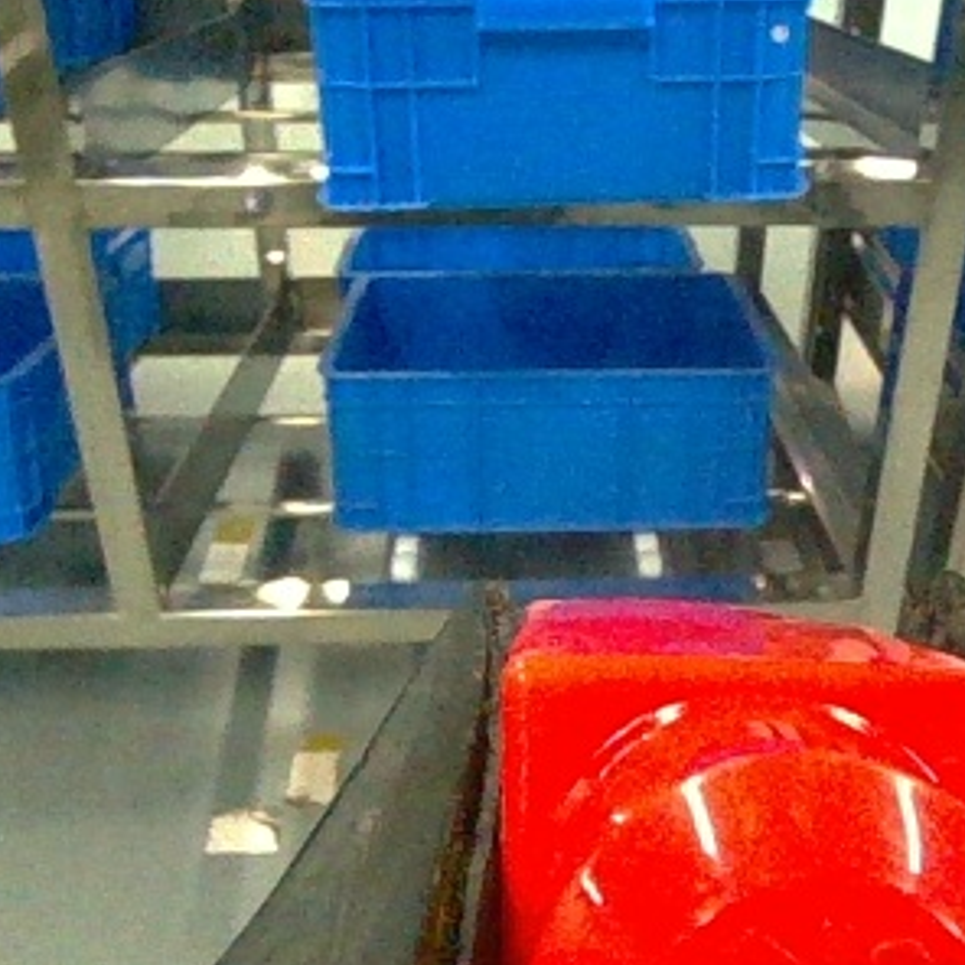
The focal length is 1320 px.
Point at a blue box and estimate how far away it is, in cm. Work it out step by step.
Pixel: (588, 44)
Edge pixels: (317, 50), (802, 38)
Size in pixels = sqrt((802 - 317)^2 + (50 - 38)^2) = 485 px
Actual size: about 30.4 cm
Depth = focal length * actual size / size in pixels = 1320 * 30.4 / 485 = 82.7 cm
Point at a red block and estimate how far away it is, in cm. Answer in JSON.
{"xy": [767, 875], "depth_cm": 6.5}
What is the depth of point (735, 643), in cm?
8.0
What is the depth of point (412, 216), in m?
0.889
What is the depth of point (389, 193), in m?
0.847
